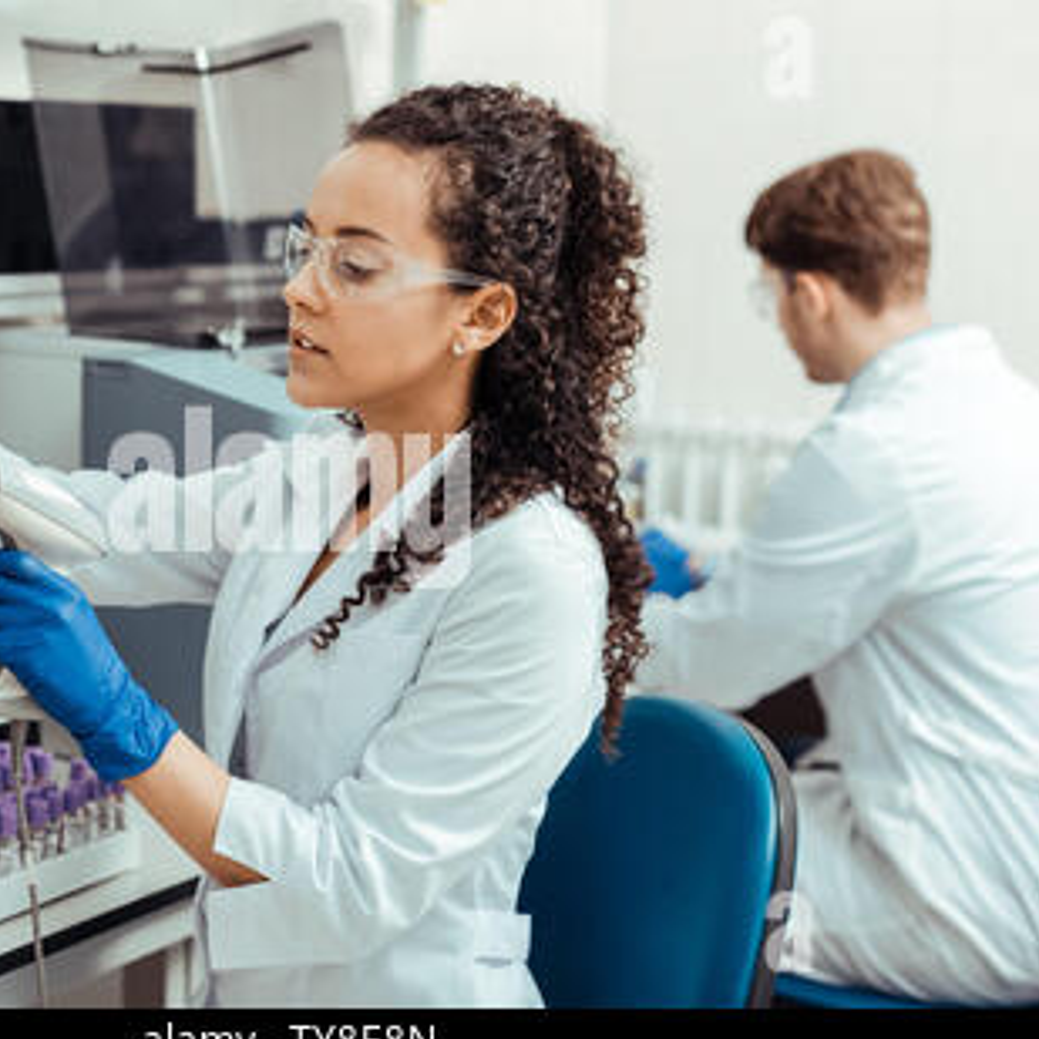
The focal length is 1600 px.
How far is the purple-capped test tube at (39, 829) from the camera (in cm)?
137.1
